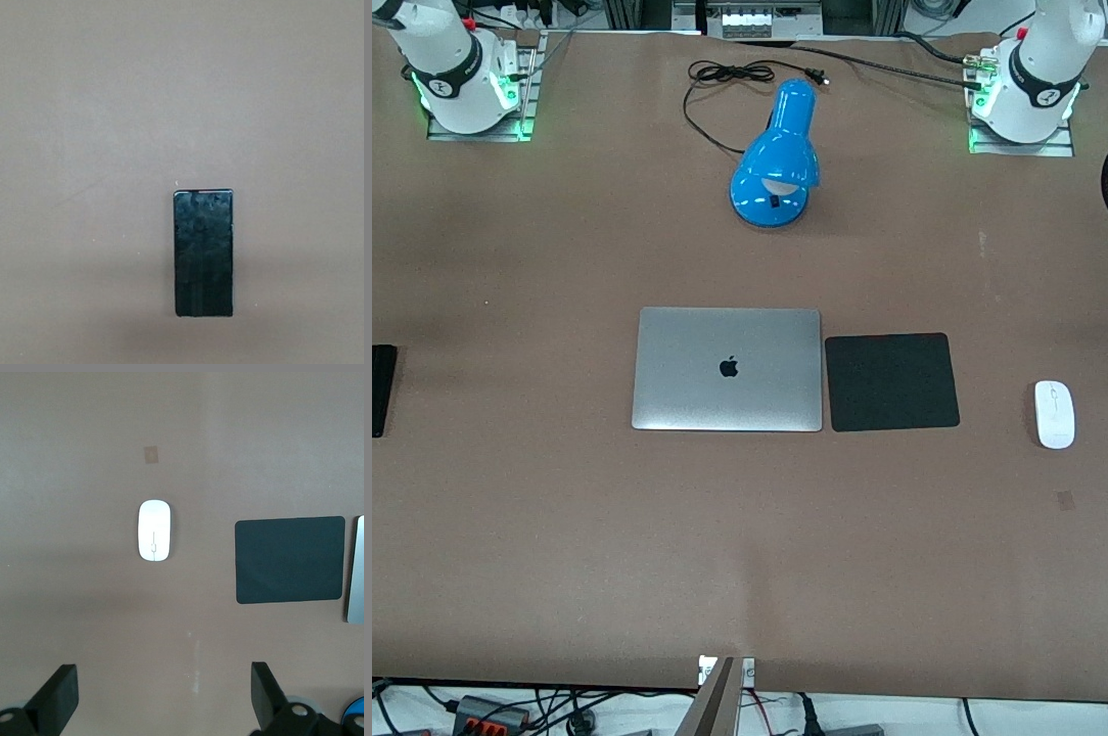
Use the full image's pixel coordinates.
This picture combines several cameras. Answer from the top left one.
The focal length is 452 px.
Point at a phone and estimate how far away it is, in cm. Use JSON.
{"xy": [204, 251], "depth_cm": 55.4}
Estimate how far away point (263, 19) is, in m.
0.519
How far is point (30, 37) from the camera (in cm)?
52.6
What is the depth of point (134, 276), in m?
0.561
